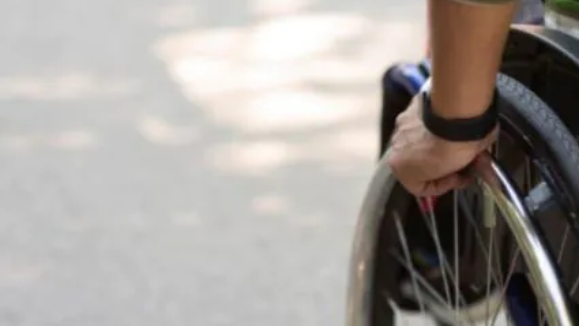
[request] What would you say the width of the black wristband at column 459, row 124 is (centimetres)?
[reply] 2.0 centimetres
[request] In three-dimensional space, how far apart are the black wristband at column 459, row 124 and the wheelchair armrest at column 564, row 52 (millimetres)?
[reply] 155 millimetres
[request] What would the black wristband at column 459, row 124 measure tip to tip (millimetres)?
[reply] 66 millimetres
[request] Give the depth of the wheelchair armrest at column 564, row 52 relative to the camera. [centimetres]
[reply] 181.7 centimetres
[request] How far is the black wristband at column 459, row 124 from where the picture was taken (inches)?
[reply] 67.9 inches
